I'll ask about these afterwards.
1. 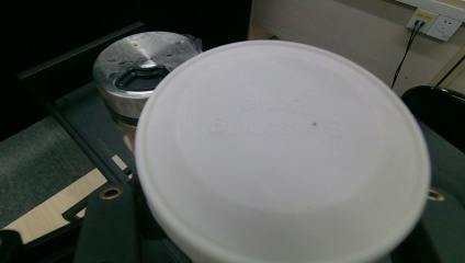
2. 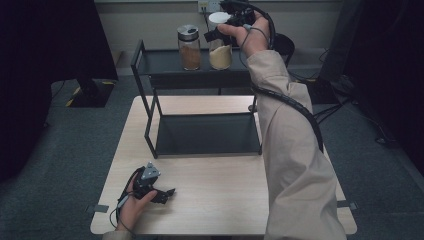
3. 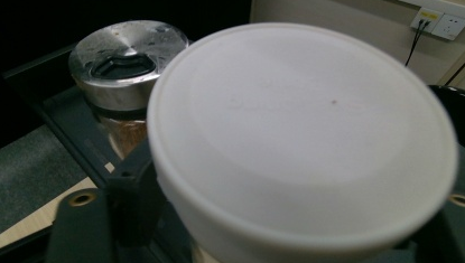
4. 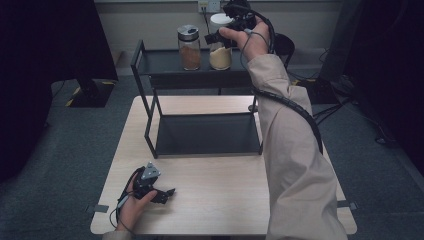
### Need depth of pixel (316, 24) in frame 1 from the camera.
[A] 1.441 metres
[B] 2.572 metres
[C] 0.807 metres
[A]

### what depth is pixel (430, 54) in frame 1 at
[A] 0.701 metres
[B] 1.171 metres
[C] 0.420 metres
[B]

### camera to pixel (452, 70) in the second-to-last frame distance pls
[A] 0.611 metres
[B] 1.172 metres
[B]

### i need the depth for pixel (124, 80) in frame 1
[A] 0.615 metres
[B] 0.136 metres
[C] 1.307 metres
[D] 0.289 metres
[B]

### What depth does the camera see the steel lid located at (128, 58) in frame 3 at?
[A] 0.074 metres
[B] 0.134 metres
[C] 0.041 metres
[B]

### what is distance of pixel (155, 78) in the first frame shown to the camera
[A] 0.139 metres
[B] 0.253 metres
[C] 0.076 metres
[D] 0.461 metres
[A]

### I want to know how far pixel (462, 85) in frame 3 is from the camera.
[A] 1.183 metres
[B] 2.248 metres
[A]

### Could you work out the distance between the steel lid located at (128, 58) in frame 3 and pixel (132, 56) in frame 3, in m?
0.003 metres.

